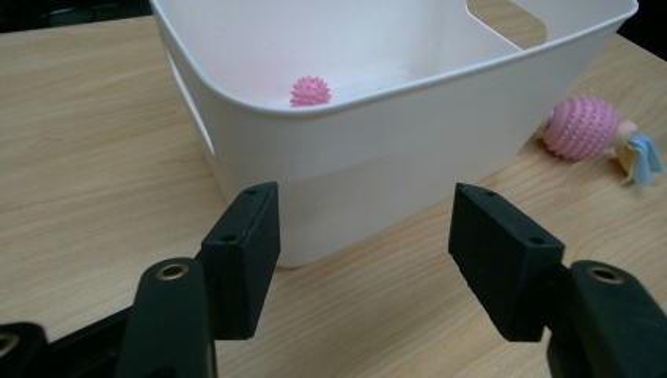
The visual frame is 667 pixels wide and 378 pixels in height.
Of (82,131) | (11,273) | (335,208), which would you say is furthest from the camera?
(82,131)

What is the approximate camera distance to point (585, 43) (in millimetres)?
182

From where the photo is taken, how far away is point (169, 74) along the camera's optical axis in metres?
0.343

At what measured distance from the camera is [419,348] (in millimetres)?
217

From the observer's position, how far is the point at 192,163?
0.922 feet

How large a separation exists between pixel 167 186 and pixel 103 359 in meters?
0.224

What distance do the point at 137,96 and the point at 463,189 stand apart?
32.6cm

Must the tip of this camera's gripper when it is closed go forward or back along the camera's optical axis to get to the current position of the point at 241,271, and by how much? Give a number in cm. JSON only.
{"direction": "back", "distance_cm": 4.3}

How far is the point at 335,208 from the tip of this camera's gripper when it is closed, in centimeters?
7.3

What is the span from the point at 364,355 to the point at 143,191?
0.654 feet

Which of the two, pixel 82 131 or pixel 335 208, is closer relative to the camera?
pixel 335 208

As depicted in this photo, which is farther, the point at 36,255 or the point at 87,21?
the point at 87,21

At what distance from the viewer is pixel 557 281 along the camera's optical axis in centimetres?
6.9

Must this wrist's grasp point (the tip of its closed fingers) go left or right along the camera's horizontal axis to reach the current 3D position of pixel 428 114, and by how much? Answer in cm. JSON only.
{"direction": "right", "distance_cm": 3.3}

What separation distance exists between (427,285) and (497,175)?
136 mm

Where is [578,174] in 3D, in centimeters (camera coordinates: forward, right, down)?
(32.5, 23.4, -1.5)

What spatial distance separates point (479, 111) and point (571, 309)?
13.5cm

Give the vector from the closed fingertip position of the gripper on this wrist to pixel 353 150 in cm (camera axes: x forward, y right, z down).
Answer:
(3.3, -0.1, -2.4)

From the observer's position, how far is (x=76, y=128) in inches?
11.40

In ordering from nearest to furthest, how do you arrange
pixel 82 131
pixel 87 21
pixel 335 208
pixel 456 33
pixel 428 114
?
pixel 428 114 → pixel 335 208 → pixel 82 131 → pixel 456 33 → pixel 87 21

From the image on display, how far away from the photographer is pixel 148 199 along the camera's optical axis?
257 millimetres

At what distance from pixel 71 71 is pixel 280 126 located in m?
0.331

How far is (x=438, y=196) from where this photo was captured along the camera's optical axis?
26.5 centimetres

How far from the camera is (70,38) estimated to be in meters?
0.360

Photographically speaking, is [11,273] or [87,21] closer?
[11,273]

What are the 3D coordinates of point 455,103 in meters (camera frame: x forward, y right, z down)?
(0.156, 0.056, -0.039)

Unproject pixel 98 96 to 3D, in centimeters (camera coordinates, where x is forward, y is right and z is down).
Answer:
(31.4, -21.8, -8.6)
